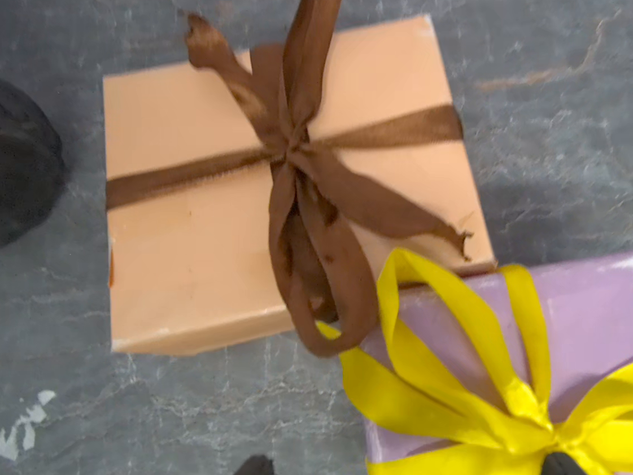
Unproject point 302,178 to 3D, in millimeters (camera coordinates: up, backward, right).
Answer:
(24, -176, -4)

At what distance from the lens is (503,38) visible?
0.256m

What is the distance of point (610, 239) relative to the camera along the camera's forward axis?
20.7 centimetres

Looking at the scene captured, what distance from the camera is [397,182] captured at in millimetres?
172

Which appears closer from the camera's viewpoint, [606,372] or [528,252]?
[606,372]

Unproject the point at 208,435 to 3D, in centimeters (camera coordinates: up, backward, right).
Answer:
(-10.5, -22.7, -5.8)

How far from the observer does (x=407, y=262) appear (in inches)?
5.69

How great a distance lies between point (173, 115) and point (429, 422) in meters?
0.174

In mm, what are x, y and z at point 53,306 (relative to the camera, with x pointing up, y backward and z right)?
(-40, -264, -151)

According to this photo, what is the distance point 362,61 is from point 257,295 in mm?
117

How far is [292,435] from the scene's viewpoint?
217mm

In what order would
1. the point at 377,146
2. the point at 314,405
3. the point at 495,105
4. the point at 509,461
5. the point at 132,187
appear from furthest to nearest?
the point at 495,105
the point at 314,405
the point at 132,187
the point at 377,146
the point at 509,461

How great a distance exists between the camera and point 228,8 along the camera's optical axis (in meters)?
0.299

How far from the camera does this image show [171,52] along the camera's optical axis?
0.297 m

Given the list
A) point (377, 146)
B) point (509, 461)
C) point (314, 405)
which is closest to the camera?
point (509, 461)

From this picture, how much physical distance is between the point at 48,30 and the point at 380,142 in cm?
26.7

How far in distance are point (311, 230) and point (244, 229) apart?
0.110 ft

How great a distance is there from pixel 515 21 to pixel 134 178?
0.853 feet

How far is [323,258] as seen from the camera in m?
0.163

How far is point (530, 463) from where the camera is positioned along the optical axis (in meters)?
0.119

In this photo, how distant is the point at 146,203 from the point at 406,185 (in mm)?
119

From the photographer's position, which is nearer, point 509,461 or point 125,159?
point 509,461

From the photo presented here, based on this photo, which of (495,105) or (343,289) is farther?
(495,105)
